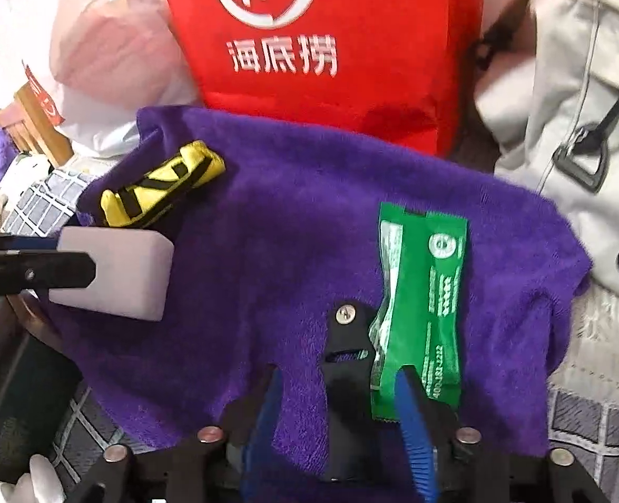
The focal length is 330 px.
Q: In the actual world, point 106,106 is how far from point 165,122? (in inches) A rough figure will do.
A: 3
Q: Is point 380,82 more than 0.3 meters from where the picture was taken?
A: No
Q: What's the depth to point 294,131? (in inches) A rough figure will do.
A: 9
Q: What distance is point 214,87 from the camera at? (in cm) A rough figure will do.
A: 26
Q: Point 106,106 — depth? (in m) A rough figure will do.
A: 0.25
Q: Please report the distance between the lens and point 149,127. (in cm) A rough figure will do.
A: 27
